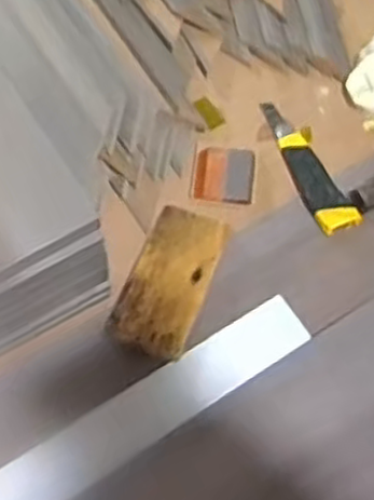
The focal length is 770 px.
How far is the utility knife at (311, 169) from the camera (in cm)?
82.9
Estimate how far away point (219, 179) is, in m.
0.82
